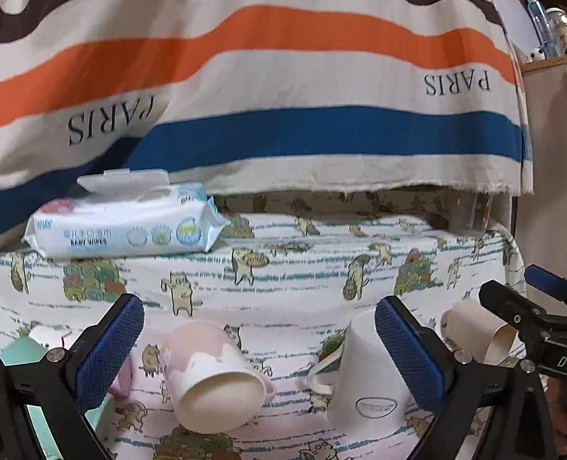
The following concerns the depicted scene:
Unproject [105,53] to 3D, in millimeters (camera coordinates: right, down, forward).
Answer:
(-174, -176, 191)

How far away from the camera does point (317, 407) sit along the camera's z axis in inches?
9.66

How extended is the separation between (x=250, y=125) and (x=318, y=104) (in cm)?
9.0

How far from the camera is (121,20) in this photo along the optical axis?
185 mm

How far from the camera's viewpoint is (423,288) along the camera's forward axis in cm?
36.1

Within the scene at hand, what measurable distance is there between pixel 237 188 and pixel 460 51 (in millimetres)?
408

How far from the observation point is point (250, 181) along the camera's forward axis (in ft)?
1.162

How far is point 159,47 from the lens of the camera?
25.3 centimetres

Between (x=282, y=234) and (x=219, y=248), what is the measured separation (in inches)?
4.07

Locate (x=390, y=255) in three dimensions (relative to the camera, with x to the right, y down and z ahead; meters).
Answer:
(0.135, 0.032, 0.329)

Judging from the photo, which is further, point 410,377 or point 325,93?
point 325,93

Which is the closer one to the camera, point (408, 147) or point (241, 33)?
point (241, 33)

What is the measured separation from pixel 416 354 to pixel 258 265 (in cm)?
21.6

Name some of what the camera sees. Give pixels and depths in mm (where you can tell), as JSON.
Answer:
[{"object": "paper cup", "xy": [479, 334], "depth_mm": 284}, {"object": "white mug", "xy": [366, 378], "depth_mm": 192}, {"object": "pink-and-white cup", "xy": [213, 378]}]

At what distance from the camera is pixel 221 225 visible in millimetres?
268

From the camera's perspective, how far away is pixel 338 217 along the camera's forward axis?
1.386ft

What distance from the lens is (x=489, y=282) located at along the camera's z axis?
0.143 metres

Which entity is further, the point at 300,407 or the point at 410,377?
the point at 300,407
